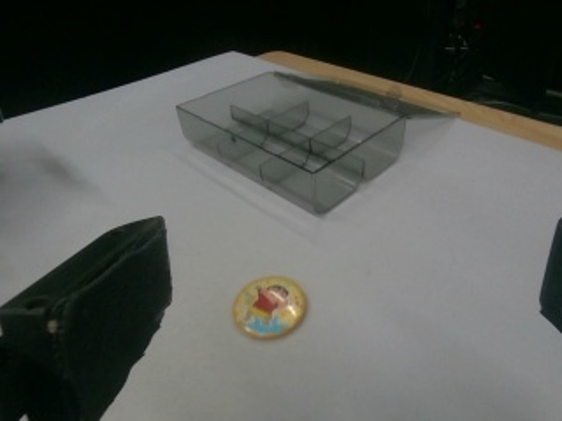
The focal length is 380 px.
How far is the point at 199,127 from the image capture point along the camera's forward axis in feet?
1.187

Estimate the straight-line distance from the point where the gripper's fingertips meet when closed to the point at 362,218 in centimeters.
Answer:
18.8

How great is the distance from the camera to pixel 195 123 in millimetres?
363

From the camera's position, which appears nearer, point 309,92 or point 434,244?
point 434,244

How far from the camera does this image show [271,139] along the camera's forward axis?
39.0cm

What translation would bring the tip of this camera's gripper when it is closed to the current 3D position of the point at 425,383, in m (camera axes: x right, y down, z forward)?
(0.055, 0.083, 0.078)

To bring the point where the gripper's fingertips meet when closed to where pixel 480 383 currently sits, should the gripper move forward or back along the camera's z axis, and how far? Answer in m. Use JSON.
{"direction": "forward", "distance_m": 0.075}

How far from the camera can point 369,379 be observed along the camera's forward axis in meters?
0.195

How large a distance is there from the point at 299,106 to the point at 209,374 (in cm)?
28.6

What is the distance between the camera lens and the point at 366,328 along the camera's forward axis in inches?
8.57

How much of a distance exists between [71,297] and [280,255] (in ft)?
0.707

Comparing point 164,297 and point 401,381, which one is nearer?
point 164,297

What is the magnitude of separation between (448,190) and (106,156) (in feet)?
1.091

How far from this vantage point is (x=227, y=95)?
41.0 cm

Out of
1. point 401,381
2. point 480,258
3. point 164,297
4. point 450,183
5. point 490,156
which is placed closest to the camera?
point 164,297

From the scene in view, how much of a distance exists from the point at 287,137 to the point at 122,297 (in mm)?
332

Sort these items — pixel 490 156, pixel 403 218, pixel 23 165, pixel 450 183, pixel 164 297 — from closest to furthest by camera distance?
pixel 164 297 → pixel 403 218 → pixel 450 183 → pixel 490 156 → pixel 23 165

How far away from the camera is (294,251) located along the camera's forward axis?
272mm

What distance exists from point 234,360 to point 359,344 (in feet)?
0.228

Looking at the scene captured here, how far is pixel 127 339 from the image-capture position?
0.071 m

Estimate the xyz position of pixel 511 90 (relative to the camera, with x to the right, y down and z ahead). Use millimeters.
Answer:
(1032, -539, 1612)

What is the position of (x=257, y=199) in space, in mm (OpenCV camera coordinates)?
(-19, -10, 325)

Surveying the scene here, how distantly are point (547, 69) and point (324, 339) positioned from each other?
68.33 inches

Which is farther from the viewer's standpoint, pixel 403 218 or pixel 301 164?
pixel 301 164

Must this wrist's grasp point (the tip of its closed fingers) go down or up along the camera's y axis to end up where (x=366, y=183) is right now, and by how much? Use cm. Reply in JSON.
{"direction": "up", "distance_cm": 3.0}

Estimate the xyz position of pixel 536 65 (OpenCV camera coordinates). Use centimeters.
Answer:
(104.9, -59.6, 146.9)

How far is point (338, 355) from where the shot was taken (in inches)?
8.17
